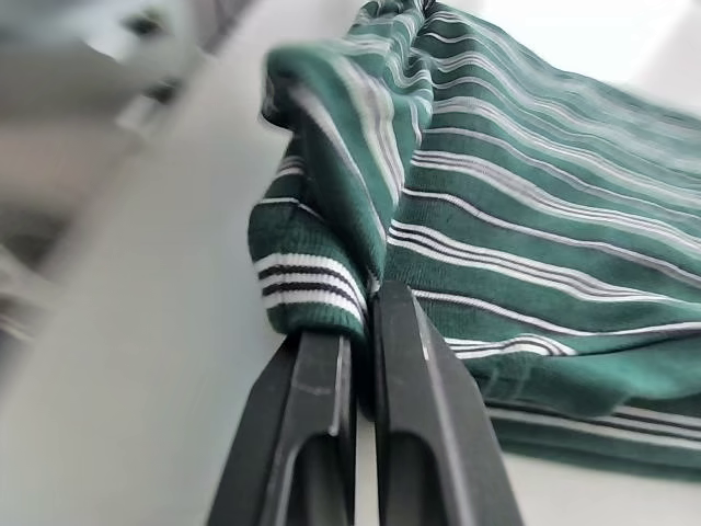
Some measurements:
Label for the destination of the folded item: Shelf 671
### At what distance from the camera does the T-shirt @ (526,219) appear?
About 5.3 inches.

### How far does the point at (542,458) lie from the point of view of this shot?
About 4.3 inches.

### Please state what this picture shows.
The picture shows a black two-fingered gripper at a piece of striped fabric lying on a pale surface.

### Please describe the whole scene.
A green fabric item with white and dark stripes lies on a pale, smooth surface, with part of it bunched up at the tips of a black gripper. The background on the left is blurred and indistinct, while the upper right is very bright.

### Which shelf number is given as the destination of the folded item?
Shelf 671

### At what distance from the camera does the point at (524,260) appear?
About 4.8 inches.

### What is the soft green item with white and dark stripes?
A striped cloth or garment

